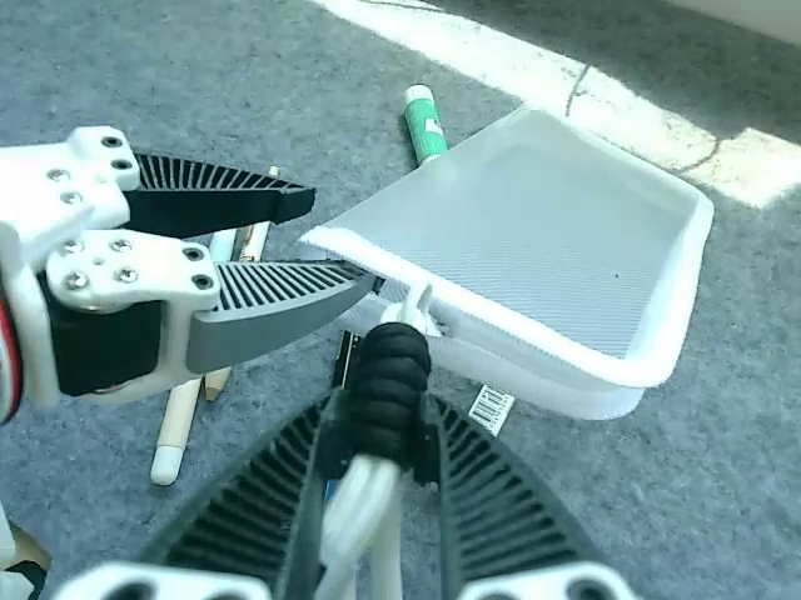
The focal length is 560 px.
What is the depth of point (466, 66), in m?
0.389
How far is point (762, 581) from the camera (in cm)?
22.6
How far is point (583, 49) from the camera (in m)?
0.397
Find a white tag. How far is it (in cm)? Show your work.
Pixel: (491, 405)
Opposite edges: (473, 401), (506, 417)
Size in pixels = √((506 − 473)² + (417 − 401)²) = 37 px
True size ≈ 1.6 cm
Distance = focal length × true size / size in pixels = 560 × 1.6 / 37 = 24.2 cm
